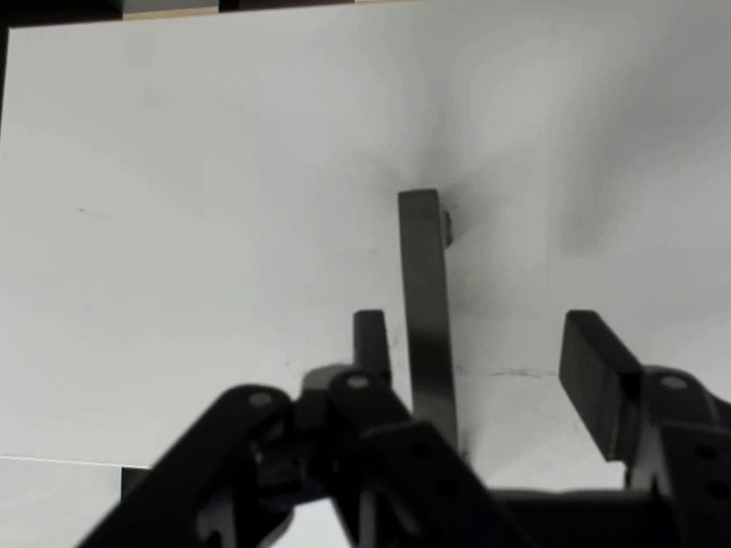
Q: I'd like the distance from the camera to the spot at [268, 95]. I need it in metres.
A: Looks like 0.223 m.
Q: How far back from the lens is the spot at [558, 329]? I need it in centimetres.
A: Somewhere near 20.0 cm.
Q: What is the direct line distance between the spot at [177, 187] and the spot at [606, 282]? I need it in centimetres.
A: I get 14.7 cm.
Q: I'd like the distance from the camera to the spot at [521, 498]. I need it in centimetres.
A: Roughly 9.6 cm.
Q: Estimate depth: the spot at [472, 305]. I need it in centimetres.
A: About 20.4 cm from the camera.
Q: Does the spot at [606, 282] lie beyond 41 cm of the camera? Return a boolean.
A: false
